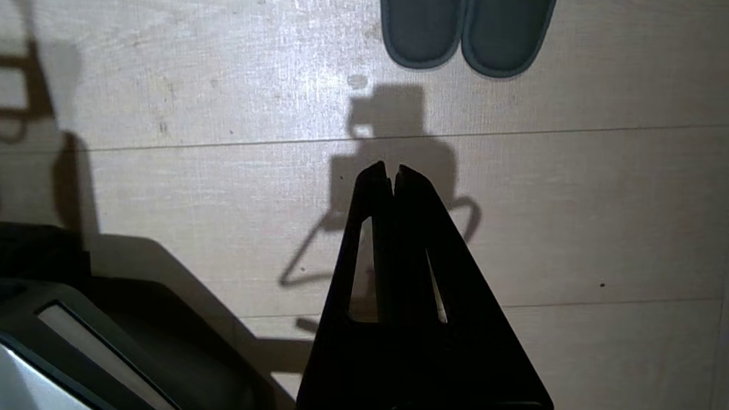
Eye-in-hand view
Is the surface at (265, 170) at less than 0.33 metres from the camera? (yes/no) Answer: No.
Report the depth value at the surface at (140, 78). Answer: Roughly 0.473 metres.
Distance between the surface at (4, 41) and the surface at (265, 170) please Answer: Roughly 0.292 metres.
